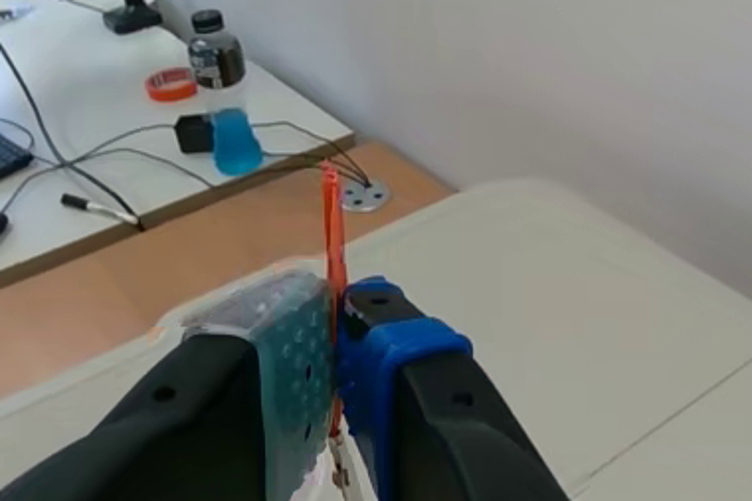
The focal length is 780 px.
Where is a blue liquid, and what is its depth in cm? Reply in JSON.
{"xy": [238, 155], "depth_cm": 111.2}
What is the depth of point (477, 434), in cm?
8.4
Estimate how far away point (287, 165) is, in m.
1.131
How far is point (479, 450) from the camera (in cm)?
8.1
